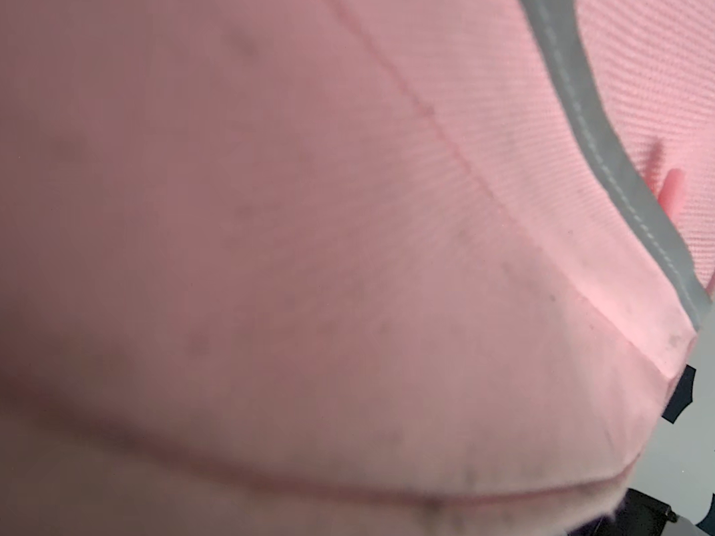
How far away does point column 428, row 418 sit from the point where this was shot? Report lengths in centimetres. Around 7.0 cm.
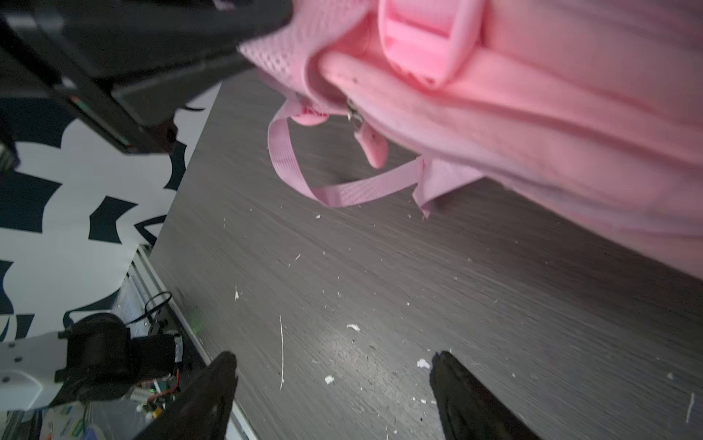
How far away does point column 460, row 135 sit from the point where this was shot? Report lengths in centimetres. Around 7.5 cm.
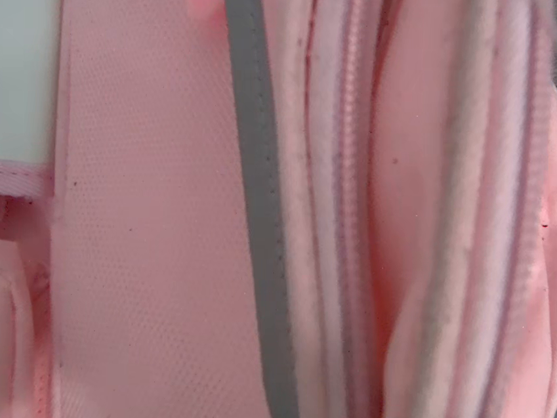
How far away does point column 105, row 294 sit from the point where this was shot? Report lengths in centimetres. Around 15.4 cm.
